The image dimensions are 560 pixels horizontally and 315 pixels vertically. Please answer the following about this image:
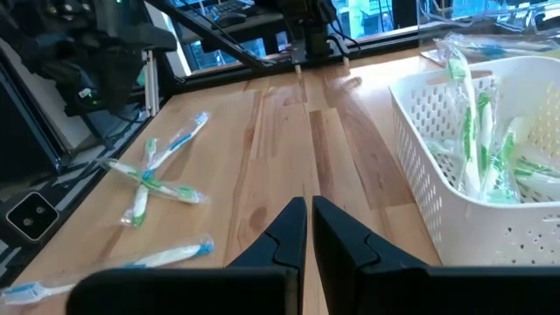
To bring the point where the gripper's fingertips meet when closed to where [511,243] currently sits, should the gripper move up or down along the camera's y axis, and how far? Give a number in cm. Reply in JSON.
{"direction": "down", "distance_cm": 2.9}

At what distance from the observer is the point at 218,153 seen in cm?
40.7

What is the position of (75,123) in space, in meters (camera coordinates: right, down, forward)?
(-1.897, -0.303, 2.540)

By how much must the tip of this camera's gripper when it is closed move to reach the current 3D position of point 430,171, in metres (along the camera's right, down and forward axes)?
(0.085, -0.010, 0.076)

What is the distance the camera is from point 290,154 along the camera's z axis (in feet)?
1.210

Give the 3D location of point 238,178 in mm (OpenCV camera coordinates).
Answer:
(-57, 26, 348)

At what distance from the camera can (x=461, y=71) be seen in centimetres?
26.1

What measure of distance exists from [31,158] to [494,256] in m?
2.878

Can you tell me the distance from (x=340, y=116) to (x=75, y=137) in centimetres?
286.4

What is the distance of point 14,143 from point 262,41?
2.248 meters

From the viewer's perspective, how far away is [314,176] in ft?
1.064

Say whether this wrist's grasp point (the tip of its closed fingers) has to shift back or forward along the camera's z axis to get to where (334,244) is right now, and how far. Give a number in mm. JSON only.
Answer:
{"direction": "back", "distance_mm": 36}

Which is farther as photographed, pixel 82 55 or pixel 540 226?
pixel 82 55

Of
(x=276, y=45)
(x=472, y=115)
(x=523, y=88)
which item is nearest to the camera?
(x=472, y=115)

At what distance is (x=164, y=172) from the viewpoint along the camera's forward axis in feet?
1.286

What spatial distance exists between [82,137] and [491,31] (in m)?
3.058

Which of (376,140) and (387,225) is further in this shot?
(376,140)

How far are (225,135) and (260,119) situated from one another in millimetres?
64

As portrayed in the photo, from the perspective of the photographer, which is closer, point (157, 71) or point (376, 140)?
point (376, 140)

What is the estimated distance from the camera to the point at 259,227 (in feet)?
0.905

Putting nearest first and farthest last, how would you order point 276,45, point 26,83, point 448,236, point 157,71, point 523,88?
point 448,236, point 523,88, point 157,71, point 276,45, point 26,83

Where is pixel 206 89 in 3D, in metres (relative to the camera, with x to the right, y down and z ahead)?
(-0.183, -0.156, 0.654)

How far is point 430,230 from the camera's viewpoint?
0.725 ft

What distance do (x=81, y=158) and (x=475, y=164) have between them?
2838 millimetres

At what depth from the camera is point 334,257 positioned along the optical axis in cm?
7.4

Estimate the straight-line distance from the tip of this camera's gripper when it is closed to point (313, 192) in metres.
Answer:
0.194

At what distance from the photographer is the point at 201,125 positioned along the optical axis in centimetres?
48.8
